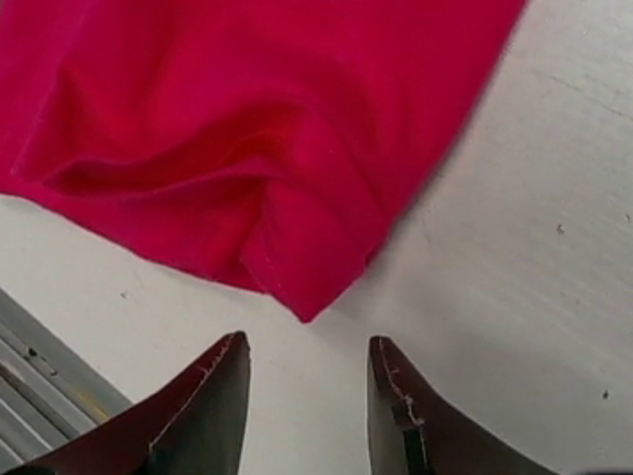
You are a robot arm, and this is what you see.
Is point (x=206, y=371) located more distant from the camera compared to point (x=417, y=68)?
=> No.
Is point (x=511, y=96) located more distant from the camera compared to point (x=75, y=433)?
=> No.
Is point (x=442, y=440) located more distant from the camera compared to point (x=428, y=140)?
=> No.
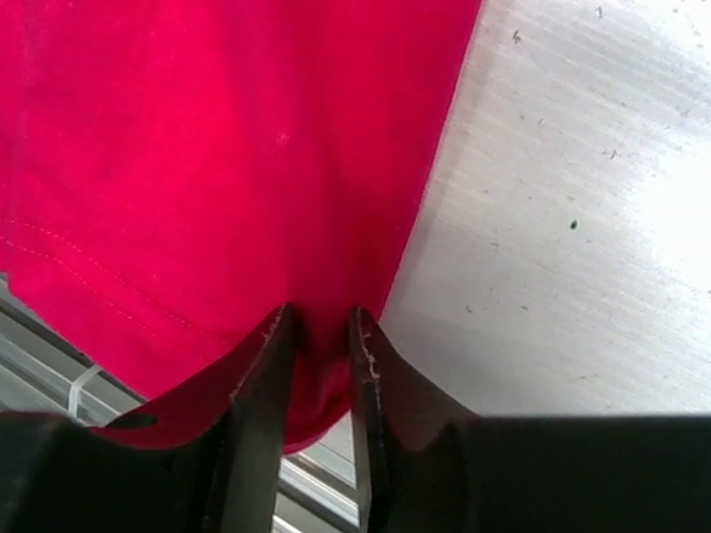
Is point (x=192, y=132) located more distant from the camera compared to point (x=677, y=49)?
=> Yes.
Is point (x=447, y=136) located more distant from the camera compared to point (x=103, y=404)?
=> No.
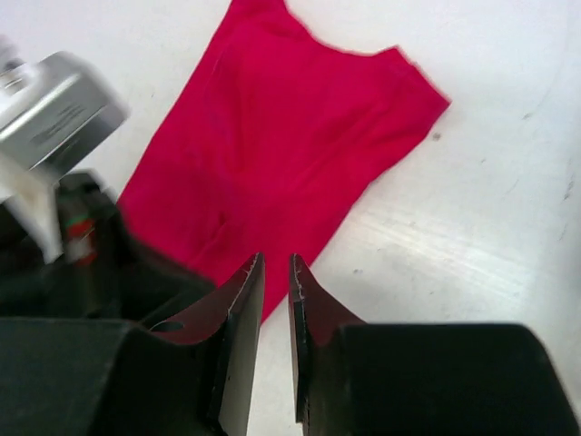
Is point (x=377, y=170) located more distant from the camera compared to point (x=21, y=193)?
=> Yes.
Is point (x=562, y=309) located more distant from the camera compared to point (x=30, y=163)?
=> Yes.
